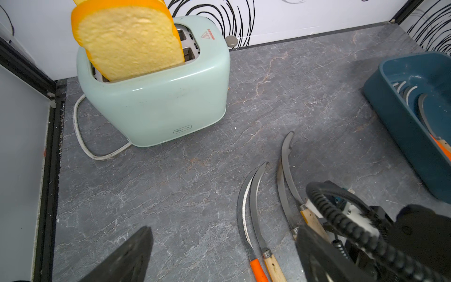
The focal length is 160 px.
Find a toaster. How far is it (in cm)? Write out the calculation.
Position in the image: (158, 106)
Edge pixels: (92, 104), (229, 61)
Span in pixels = √((229 − 92)² + (104 − 61)²) = 144 px
Actual span ≈ 20.4 cm
Depth = focal length × actual span ÷ span in pixels = 160 × 20.4 ÷ 144 = 22.7 cm
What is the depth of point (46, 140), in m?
0.385
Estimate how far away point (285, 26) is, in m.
0.511
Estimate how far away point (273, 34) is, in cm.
52.0
